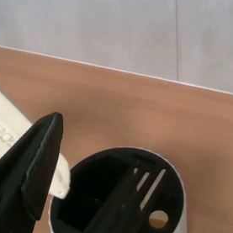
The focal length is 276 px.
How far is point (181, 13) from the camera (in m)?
0.64
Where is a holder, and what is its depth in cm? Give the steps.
Location: (119, 209)
Edges: (50, 210), (185, 210)
Span in the image = 185 - 50 = 135 px
Real span ~ 14.1 cm
Distance = focal length * real span / span in the image = 276 * 14.1 / 135 = 28.8 cm
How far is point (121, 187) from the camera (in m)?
0.30
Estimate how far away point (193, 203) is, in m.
0.50
